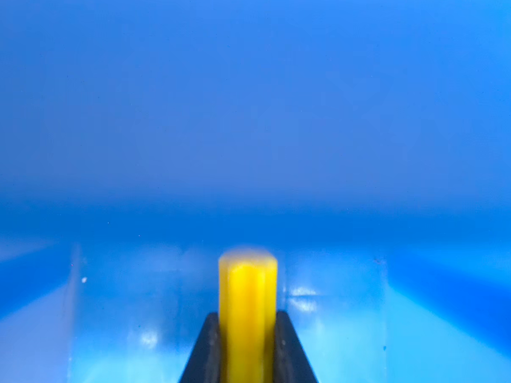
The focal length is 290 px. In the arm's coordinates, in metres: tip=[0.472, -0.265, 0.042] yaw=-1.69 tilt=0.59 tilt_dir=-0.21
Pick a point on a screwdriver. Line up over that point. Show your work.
Screwdriver: at (247, 290)
Spot straight below the gripper: (247, 330)
Error right in the image: about -0.001 m
Error up in the image: about 0.016 m
Image right, in the arm's axes = (cos(yaw), sin(yaw)) = (cos(-1.69), sin(-1.69)) = (-0.119, -0.993)
Image up, in the arm's axes = (-sin(yaw), cos(yaw)) = (0.993, -0.119)
Move = error right * image right + error up * image up = -0.001 * (-0.119, -0.993) + 0.016 * (0.993, -0.119) = (0.016, -0.001) m
Goal = tip + move = (0.472, -0.265) + (0.016, -0.001) = (0.488, -0.266) m
Length of the move = sqrt(0.016^2 + (-0.001)^2) = 0.016 m
Lined up already (within 0.02 m)? 0.016 < 0.02, so yes
